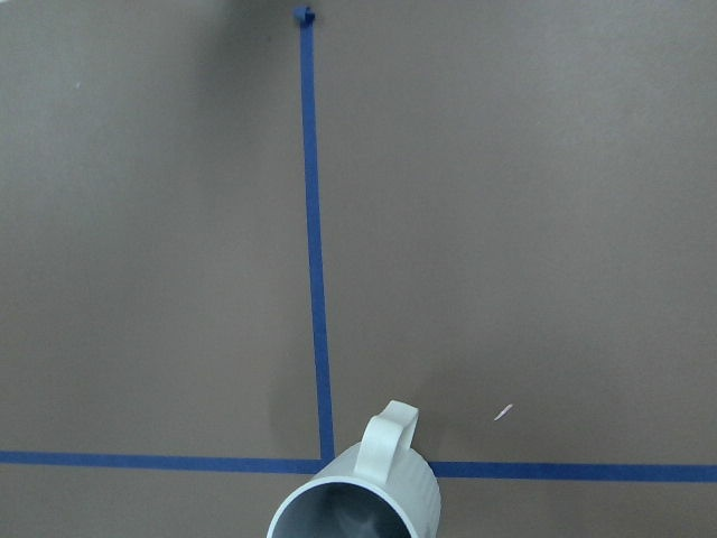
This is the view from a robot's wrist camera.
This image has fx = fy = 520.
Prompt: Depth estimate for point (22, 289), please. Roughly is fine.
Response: 43cm

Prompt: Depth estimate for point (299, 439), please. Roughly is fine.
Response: 36cm

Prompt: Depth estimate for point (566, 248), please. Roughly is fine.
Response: 32cm

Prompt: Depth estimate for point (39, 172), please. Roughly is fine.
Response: 44cm

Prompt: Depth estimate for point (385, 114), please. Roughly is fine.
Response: 36cm

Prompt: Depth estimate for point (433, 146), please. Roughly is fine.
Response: 35cm

